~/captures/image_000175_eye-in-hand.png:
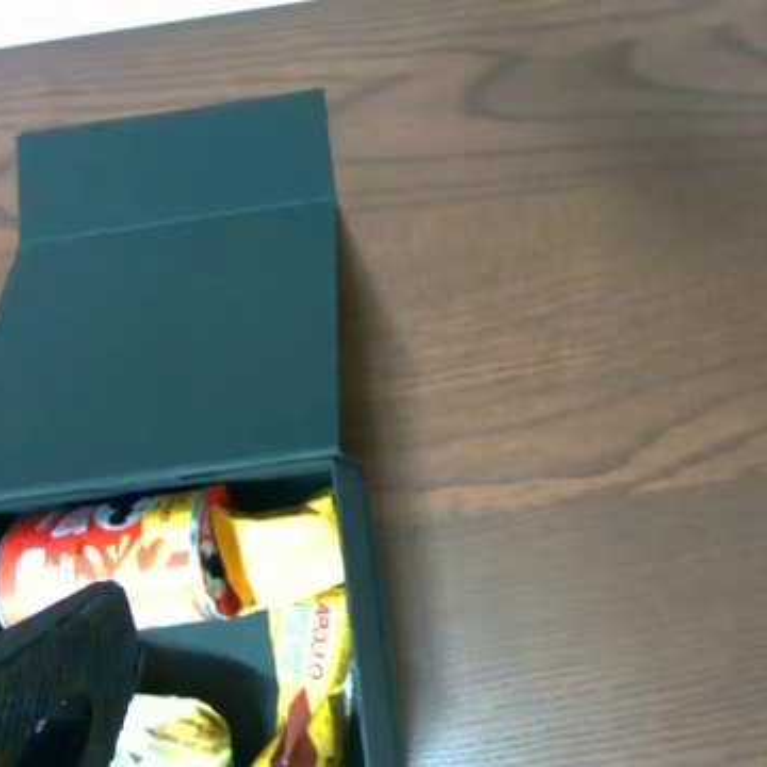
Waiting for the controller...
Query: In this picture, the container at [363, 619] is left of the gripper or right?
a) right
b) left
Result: b
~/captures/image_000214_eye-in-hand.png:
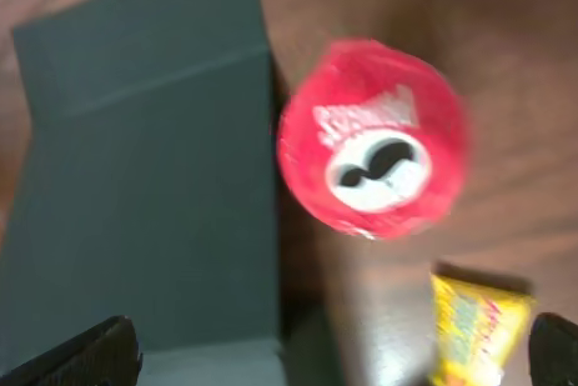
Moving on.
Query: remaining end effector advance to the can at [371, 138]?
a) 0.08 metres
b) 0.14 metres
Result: a
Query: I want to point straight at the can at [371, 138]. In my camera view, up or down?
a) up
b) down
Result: a
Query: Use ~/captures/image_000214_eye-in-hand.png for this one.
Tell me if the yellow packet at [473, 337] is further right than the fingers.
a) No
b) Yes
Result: b
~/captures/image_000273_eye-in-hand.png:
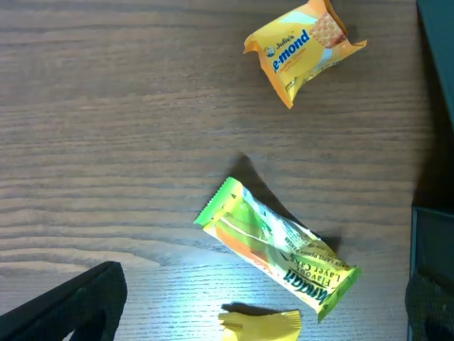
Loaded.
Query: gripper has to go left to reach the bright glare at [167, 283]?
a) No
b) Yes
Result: b
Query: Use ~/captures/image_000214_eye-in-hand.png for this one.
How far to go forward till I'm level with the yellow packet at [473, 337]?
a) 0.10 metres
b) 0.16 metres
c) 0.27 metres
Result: a
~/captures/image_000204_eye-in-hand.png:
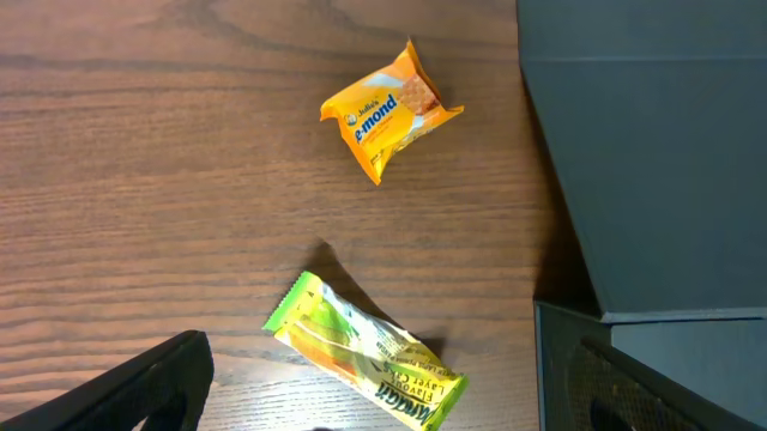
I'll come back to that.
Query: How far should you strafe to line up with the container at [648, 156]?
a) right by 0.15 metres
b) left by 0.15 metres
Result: a
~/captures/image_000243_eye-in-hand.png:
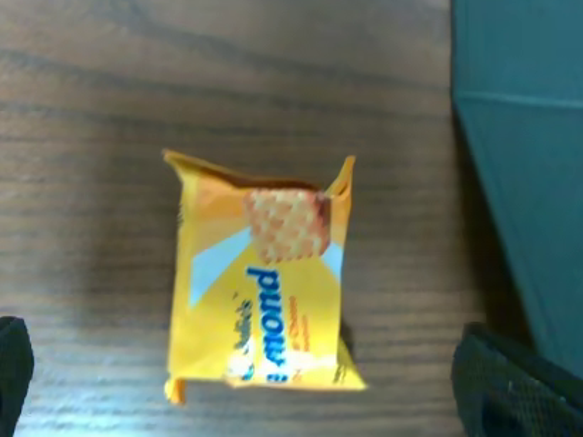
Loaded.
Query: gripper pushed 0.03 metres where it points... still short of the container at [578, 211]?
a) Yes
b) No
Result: a
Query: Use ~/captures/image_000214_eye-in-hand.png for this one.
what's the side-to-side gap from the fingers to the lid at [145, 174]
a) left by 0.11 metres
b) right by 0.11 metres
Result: a
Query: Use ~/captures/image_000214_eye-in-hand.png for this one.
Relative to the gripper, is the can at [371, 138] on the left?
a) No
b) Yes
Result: a
